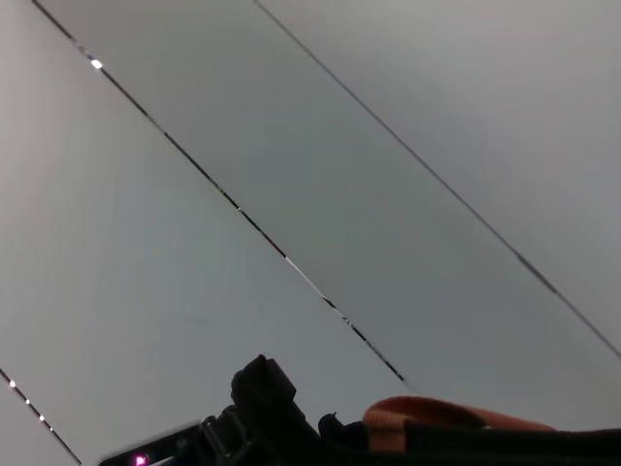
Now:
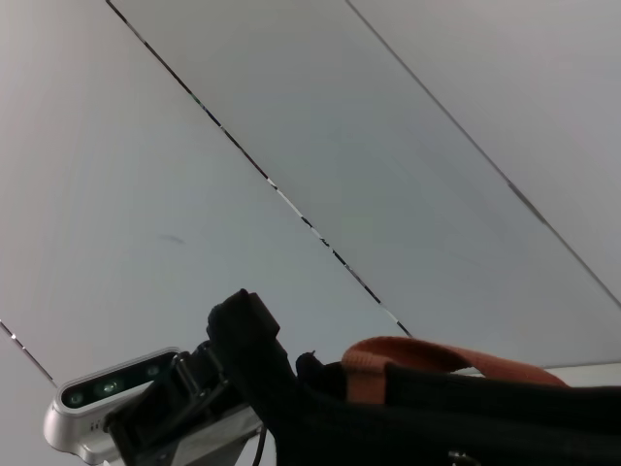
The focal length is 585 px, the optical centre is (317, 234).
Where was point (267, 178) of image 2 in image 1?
[285, 256]
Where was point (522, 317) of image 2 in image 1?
[539, 385]
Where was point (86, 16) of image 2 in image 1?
[116, 113]
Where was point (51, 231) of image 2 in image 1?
[80, 313]
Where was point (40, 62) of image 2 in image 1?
[73, 157]
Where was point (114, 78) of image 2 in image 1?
[140, 168]
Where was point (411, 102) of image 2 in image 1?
[417, 181]
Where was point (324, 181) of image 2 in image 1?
[339, 256]
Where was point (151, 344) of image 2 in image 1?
[174, 423]
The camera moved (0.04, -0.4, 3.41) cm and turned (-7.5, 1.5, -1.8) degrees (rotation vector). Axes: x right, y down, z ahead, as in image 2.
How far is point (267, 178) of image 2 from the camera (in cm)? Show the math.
Same point in image 1: (285, 256)
Lens distortion: small
Corrected for the turn = (285, 256) rotated by (7.5, -1.5, 1.8) degrees = (270, 178)
Disparity in x = 270 - 267 = 3 px, too small to triangulate
Depth by eye ~ 88.3 cm
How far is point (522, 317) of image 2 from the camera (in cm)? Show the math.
Same point in image 1: (539, 385)
Lens distortion: small
Corrected for the turn = (539, 385) rotated by (7.5, -1.5, 1.8) degrees = (513, 311)
Disparity in x = 513 - 522 = -9 px, too small to triangulate
Depth by eye ~ 65.2 cm
